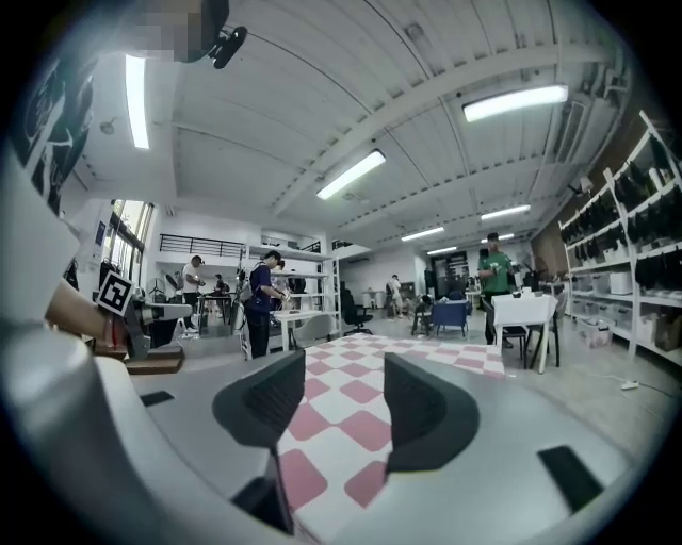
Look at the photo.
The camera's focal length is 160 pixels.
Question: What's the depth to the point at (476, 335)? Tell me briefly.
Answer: The point at (476, 335) sits about 2.39 meters away.

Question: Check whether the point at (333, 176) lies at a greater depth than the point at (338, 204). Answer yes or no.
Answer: no

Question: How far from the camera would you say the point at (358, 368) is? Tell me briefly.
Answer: 0.46 meters or so.

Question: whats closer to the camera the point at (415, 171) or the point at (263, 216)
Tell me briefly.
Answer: Going with the point at (415, 171).

